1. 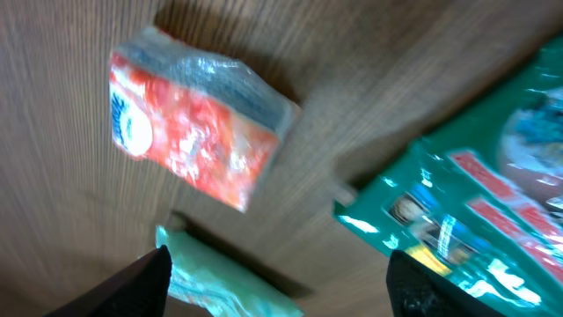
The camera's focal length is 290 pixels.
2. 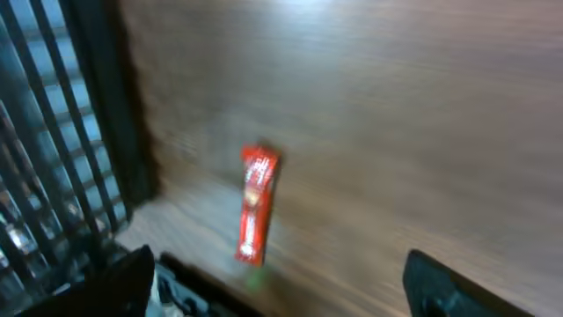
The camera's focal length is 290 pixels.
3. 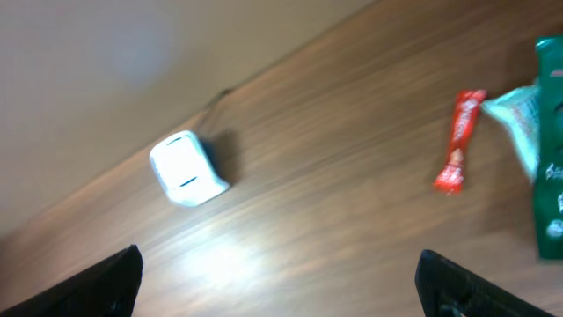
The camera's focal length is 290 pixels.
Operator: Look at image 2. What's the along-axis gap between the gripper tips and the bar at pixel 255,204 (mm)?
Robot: 154 millimetres
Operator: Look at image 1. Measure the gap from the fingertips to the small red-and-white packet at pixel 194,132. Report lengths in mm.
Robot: 58 millimetres
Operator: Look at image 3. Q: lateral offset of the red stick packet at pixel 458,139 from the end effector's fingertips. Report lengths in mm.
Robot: 255 millimetres to the right
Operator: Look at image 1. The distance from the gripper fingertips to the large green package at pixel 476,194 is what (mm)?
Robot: 82 millimetres
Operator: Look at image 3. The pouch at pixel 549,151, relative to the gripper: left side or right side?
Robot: right
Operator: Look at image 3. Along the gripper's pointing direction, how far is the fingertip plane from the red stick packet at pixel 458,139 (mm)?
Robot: 309 millimetres
